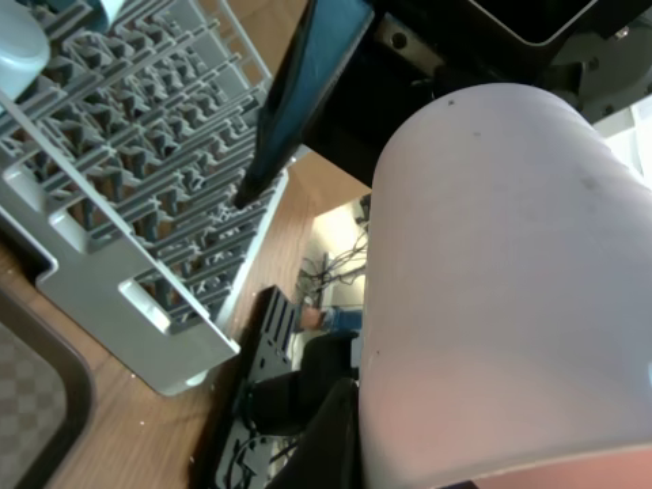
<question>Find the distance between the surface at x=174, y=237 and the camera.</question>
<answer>484 mm, roughly.</answer>
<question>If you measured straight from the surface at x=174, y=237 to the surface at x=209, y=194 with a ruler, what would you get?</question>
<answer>I get 114 mm.</answer>
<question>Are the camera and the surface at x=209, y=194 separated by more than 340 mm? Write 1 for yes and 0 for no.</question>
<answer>1</answer>
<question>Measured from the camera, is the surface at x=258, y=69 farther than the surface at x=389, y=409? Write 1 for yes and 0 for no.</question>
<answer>1</answer>
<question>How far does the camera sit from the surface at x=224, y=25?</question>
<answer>It's roughly 731 mm from the lens.</answer>
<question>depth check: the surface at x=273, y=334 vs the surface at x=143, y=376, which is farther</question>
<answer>That would be the surface at x=273, y=334.</answer>
